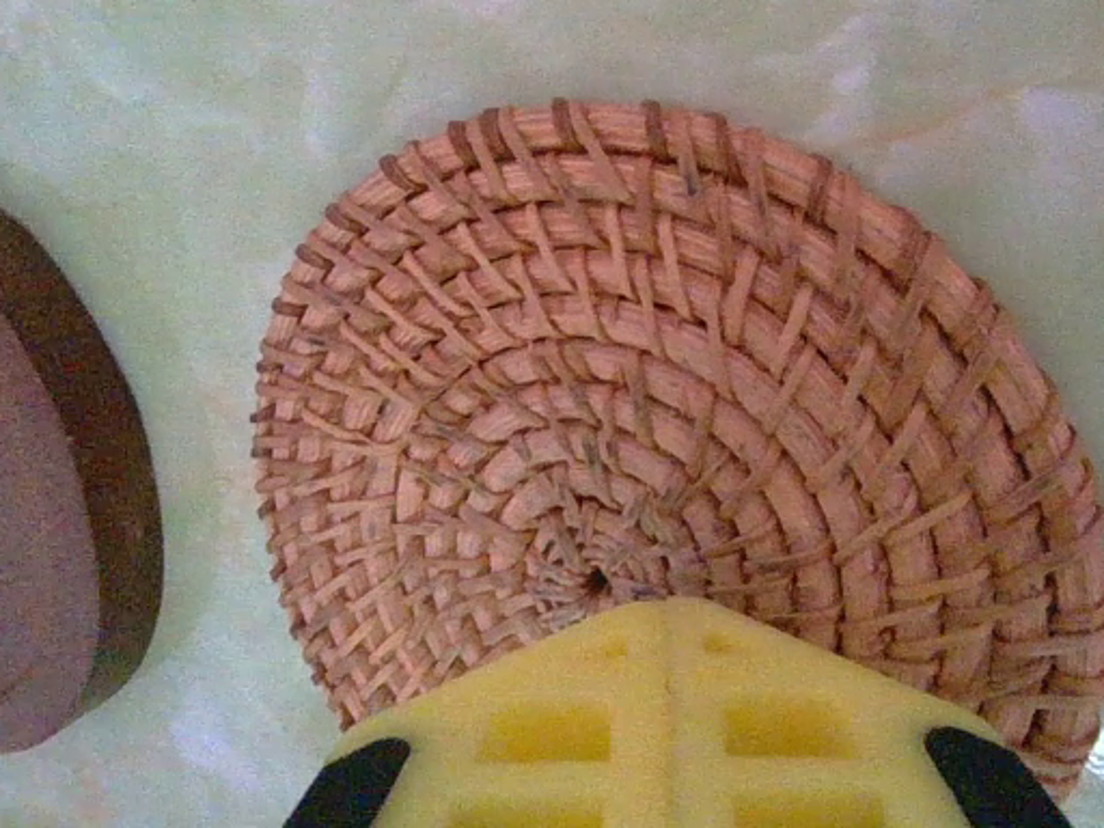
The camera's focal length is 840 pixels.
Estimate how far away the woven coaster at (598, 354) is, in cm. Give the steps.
True size ≈ 10.0 cm
Edges: (259, 389), (1092, 473)
Size in pixels = √((1092 − 259)² + (473 − 389)²) = 837 px
Distance = focal length × true size ÷ size in pixels = 840 × 10.0 ÷ 837 = 10.0 cm
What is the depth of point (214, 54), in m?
0.11
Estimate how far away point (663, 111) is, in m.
0.08
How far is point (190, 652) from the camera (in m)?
0.14
